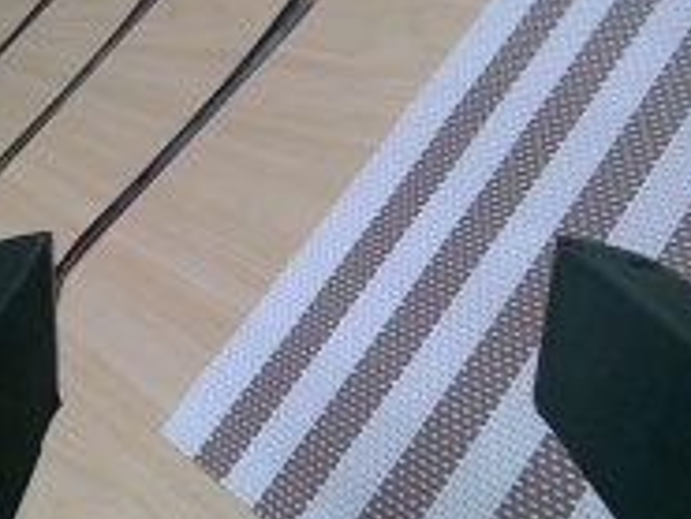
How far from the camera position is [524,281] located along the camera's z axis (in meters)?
0.18

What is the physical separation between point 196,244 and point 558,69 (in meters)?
0.11

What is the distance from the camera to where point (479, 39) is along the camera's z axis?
0.24m

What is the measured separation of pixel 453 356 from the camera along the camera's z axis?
0.18 m

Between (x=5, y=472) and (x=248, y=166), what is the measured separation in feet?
0.59

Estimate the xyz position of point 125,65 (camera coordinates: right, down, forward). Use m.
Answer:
(-0.092, -0.081, 0.328)

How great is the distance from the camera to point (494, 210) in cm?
19.8

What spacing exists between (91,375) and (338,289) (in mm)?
77

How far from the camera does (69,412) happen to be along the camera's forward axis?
0.22m

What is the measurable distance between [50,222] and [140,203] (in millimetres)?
43

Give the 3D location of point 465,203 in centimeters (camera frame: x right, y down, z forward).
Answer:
(2.8, -1.4, 20.4)

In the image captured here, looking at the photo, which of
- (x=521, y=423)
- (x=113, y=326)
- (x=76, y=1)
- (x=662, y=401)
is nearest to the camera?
(x=662, y=401)

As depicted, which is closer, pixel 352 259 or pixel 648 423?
pixel 648 423

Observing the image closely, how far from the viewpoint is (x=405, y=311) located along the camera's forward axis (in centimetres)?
19.3

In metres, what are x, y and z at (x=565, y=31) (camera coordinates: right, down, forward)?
(0.057, -0.061, 0.224)

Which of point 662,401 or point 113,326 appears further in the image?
point 113,326

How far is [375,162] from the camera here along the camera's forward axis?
0.23m

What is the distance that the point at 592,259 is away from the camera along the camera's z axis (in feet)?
0.31

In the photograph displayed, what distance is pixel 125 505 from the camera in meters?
0.19

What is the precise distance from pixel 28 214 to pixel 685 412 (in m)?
0.27

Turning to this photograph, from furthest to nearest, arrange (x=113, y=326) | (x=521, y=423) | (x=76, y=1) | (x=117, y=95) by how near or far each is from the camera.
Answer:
(x=76, y=1)
(x=117, y=95)
(x=113, y=326)
(x=521, y=423)

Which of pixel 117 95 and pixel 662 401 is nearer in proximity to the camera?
pixel 662 401

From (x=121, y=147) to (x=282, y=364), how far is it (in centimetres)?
13.3
